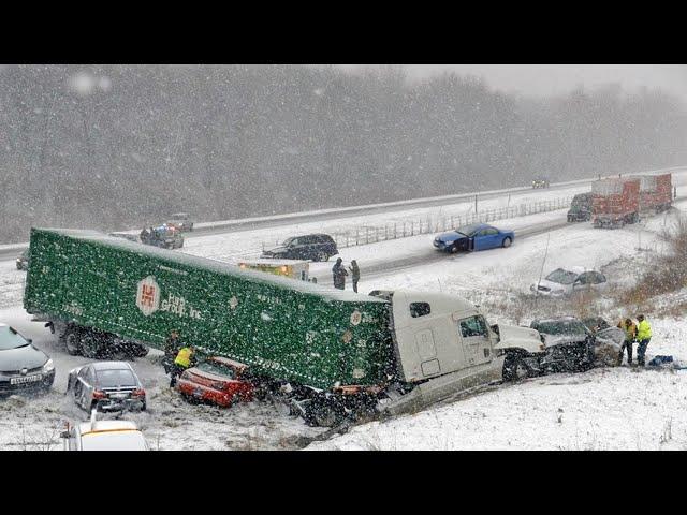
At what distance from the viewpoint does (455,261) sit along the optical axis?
38.8m

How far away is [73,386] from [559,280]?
71.2ft

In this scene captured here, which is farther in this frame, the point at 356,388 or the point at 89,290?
the point at 89,290

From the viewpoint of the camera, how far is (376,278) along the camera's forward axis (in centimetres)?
3434

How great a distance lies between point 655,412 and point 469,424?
13.6 feet

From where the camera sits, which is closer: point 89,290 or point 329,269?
point 89,290

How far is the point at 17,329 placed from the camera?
959 inches

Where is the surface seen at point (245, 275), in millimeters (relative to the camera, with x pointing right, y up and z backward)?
(-2411, -435, -18953)

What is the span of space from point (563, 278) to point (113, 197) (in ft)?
144

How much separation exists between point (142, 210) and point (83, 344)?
4591 cm

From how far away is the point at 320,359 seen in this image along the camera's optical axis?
56.7ft

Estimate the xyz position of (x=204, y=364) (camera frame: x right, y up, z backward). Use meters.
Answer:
(-3.38, -2.60, -18.78)

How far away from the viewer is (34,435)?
15.2 meters

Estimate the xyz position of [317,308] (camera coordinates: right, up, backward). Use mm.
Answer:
(-592, -1149, -17391)

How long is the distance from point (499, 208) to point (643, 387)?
51.0 meters

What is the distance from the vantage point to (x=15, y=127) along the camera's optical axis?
66.7m

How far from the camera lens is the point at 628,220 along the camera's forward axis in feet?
168

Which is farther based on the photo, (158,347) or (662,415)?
(158,347)

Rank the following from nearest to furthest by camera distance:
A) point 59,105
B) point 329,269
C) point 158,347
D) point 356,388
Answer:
1. point 356,388
2. point 158,347
3. point 329,269
4. point 59,105

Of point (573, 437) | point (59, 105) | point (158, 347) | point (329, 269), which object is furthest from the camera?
point (59, 105)

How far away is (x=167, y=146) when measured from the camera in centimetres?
7688

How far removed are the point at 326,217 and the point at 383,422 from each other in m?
45.0

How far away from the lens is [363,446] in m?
14.0
